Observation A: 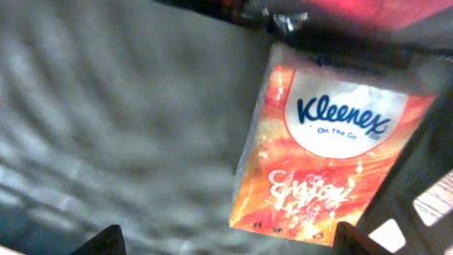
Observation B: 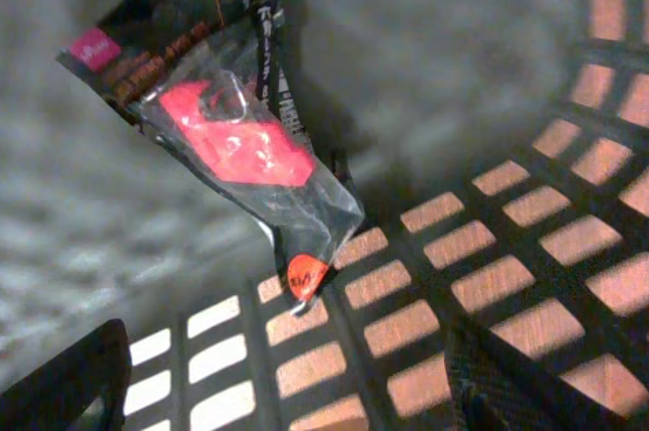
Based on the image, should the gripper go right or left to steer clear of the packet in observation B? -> right
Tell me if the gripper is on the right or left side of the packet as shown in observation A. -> left
